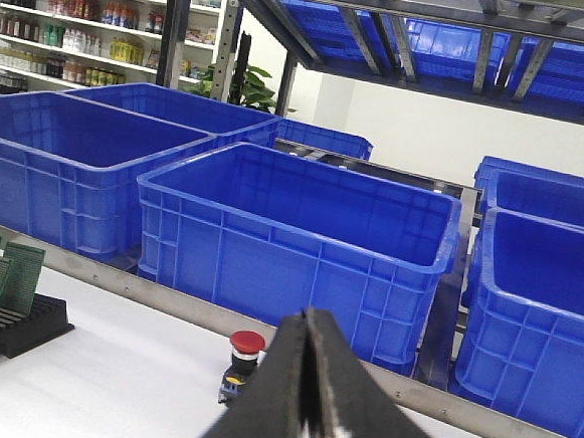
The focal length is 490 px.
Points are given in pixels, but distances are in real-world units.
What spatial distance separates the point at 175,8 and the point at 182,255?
1.05 meters

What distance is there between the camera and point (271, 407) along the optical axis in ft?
0.25

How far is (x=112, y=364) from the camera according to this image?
0.57 metres

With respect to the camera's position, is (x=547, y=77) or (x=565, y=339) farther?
(x=547, y=77)

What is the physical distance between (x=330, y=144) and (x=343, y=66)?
1.629ft

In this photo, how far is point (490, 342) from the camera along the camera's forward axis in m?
0.56

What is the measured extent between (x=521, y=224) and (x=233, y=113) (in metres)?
0.76

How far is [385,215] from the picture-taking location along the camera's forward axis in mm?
876

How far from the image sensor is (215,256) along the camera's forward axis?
0.67 meters

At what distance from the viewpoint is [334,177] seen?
0.89 meters

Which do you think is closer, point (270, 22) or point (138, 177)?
point (138, 177)

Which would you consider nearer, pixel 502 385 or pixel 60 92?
pixel 502 385

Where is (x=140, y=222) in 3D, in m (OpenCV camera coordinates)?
(-0.245, 0.006, 0.804)

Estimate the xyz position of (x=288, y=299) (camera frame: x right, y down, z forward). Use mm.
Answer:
(-4, 106, 650)

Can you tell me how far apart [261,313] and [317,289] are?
95mm

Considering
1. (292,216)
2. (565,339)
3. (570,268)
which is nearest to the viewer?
(565,339)

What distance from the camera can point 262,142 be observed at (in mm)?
1156

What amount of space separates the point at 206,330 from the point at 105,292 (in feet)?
0.56

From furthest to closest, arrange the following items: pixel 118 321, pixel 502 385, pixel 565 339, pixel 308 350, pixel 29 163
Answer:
1. pixel 29 163
2. pixel 118 321
3. pixel 502 385
4. pixel 565 339
5. pixel 308 350

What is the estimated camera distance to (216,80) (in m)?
1.86

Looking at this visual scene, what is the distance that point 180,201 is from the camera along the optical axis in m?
0.66

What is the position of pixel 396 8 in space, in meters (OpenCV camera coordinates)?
(0.326, -0.657, 1.547)

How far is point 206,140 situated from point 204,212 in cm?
30.7
